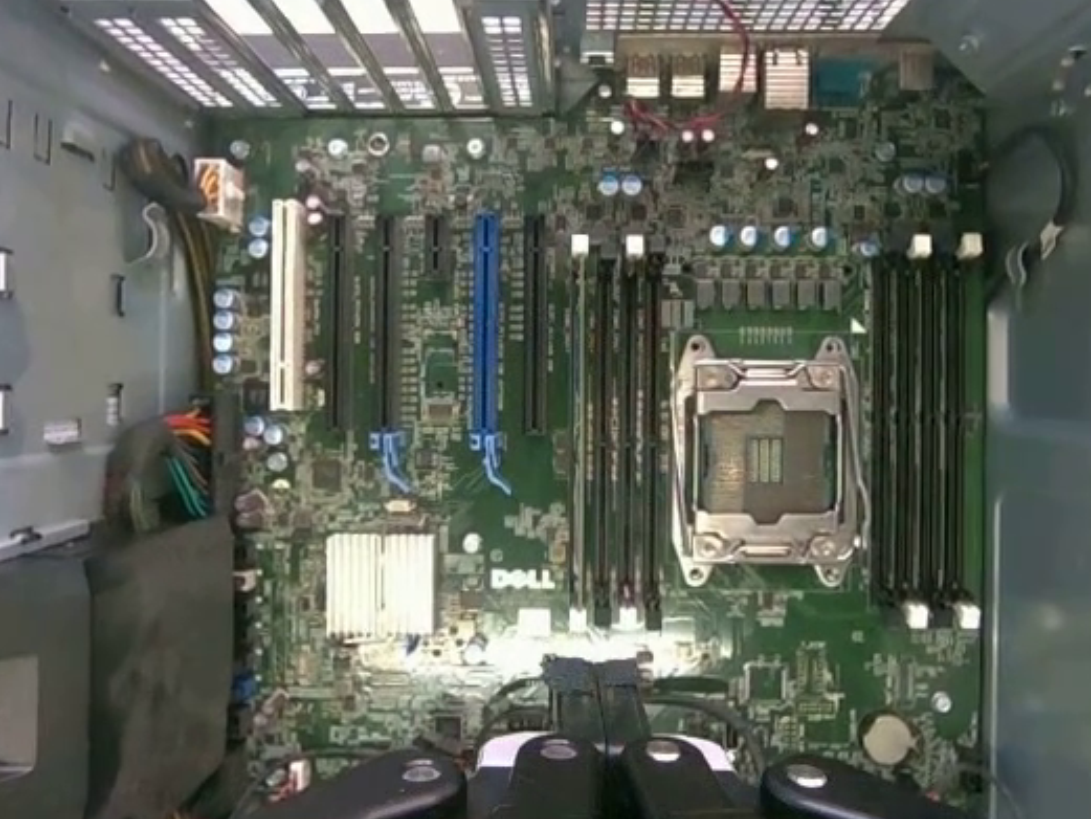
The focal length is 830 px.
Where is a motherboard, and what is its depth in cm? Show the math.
Location: (597, 384)
Endpoints: (243, 433), (981, 433)
Apparent size = 981 - 243 = 738 px
True size: about 30.5 cm
Distance = focal length * true size / apparent size = 830 * 30.5 / 738 = 34.3 cm
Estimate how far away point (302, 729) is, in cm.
34.5
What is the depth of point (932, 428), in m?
0.339
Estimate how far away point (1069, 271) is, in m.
0.288
